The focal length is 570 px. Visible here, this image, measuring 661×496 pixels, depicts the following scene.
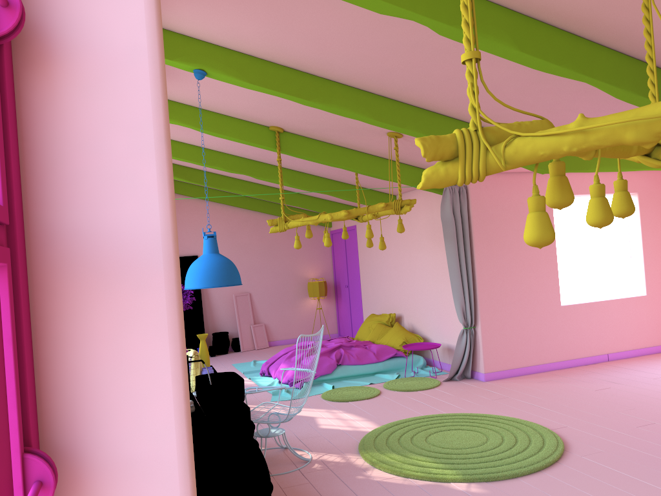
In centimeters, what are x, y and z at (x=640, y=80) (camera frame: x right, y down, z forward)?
(230, -129, 426)

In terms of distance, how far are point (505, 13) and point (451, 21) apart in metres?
0.43

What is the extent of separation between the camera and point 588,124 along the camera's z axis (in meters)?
1.74

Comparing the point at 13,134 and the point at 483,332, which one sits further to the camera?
the point at 483,332

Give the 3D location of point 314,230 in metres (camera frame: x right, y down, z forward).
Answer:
(-0.38, -0.58, 13.62)

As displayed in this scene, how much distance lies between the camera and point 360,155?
789 centimetres

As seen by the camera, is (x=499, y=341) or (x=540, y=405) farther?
(x=499, y=341)

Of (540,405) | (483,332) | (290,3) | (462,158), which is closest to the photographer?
(462,158)

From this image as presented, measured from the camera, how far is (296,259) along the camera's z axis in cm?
1345

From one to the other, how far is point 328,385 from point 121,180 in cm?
778

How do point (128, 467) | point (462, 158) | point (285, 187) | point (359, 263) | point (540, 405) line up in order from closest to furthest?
point (128, 467) → point (462, 158) → point (540, 405) → point (285, 187) → point (359, 263)

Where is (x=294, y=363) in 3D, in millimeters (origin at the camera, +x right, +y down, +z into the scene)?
(-578, 1721, 9070)

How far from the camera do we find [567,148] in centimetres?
178

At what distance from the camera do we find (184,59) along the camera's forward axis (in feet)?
17.0

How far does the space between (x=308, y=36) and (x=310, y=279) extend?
9.09 m

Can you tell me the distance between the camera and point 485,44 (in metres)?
3.90

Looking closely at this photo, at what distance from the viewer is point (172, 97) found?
6.96 m

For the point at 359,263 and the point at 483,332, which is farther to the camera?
the point at 359,263

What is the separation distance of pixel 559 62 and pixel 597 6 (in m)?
0.42

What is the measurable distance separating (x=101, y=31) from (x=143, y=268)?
1.12 ft

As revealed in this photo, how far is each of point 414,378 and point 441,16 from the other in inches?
229

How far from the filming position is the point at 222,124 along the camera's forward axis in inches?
287

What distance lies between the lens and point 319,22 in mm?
4537
